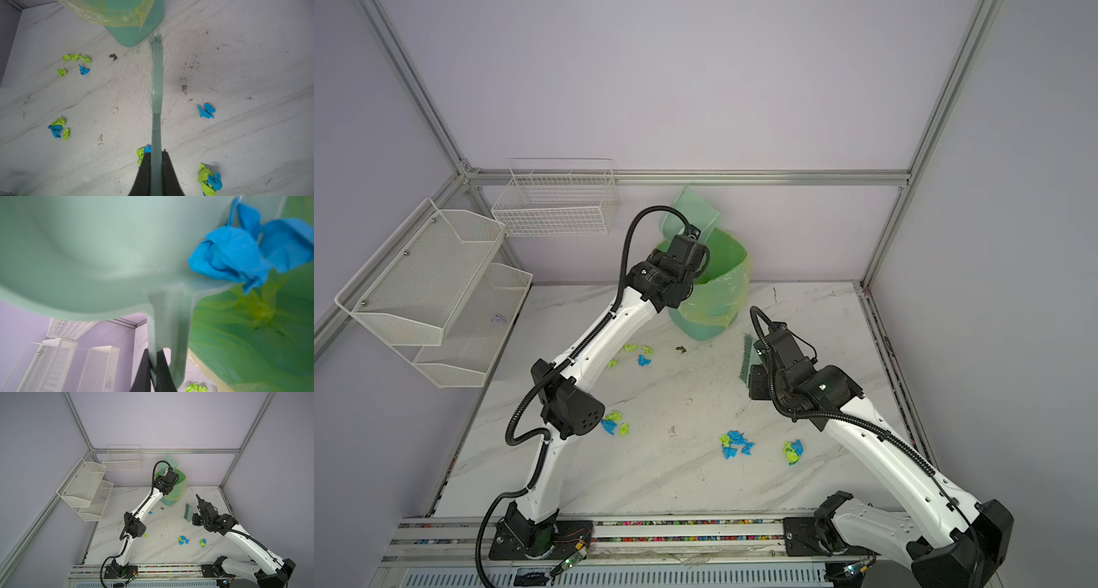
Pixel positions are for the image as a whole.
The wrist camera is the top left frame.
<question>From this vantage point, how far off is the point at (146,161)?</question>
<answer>That's 8.0 cm.</answer>
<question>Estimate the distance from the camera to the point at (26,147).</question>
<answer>The camera is 37.9 cm from the point at (26,147).</answer>
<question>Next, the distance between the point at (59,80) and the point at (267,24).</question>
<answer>67.2 cm</answer>
